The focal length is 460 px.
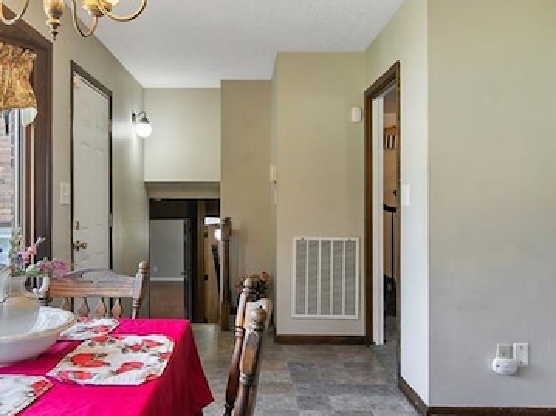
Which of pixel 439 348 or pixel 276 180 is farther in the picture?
pixel 276 180

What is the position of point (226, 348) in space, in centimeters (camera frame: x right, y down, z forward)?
(-44, 115, 379)

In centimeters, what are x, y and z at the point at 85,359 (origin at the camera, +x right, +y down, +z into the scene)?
(-55, 43, 128)

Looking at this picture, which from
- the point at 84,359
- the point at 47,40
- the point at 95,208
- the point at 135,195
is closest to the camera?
the point at 84,359

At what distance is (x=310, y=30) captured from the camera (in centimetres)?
331

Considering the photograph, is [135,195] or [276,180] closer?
[276,180]

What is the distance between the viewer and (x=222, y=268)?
453 cm

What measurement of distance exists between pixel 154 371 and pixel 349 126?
303cm

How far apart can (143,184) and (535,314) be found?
4000 mm

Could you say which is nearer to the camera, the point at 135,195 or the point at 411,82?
the point at 411,82

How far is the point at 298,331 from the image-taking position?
3897 millimetres

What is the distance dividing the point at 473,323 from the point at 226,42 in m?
2.58

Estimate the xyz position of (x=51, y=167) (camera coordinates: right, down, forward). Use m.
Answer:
(-1.36, -0.24, 2.61)

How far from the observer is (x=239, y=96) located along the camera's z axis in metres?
4.81

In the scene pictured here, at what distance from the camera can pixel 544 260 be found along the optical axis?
2635 mm

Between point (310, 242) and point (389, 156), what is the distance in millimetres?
2287

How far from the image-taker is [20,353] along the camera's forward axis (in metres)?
1.19

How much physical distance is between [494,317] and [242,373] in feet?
6.40

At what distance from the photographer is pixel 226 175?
478 centimetres

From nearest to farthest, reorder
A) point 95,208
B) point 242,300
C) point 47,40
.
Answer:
point 242,300 → point 47,40 → point 95,208

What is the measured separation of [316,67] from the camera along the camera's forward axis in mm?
3844

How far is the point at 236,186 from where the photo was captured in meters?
4.80

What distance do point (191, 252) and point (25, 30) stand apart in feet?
15.1
